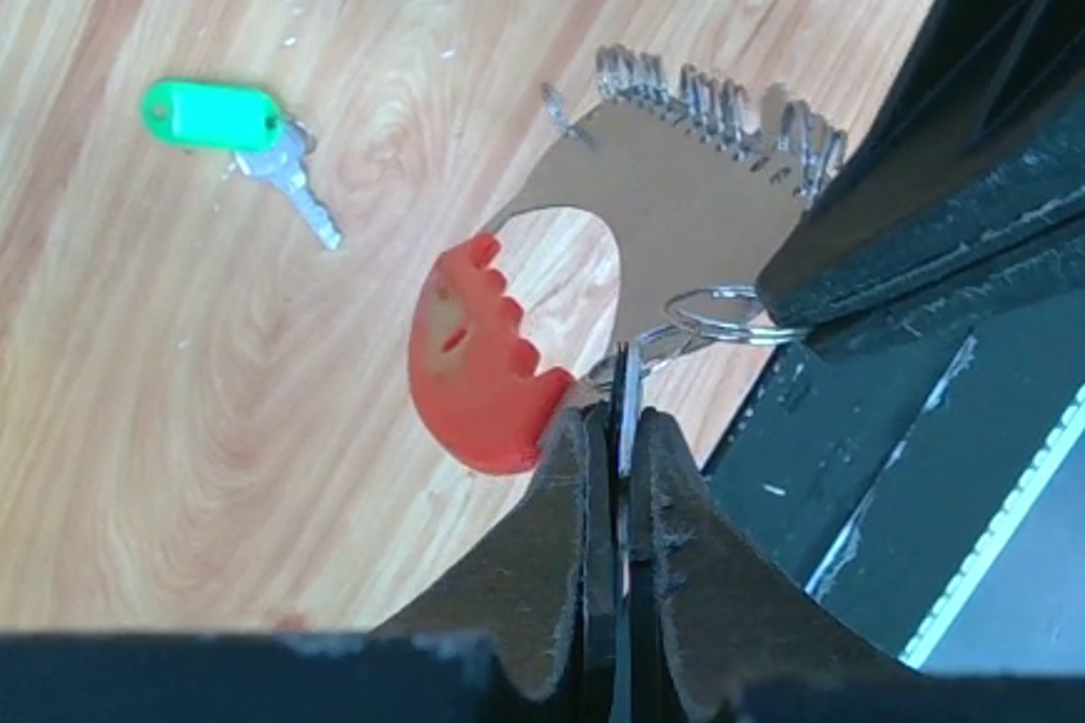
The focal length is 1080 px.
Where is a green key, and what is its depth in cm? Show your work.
Pixel: (203, 115)
Edge pixels: (140, 108), (281, 122)
Apparent span = sqrt((281 - 140)**2 + (122 - 108)**2) = 142 px
Real span ~ 4.9 cm
Depth = focal length * real span / apparent span = 1080 * 4.9 / 142 = 37.3 cm
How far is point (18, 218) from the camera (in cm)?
37.8
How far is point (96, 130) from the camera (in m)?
0.373
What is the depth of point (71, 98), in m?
0.369
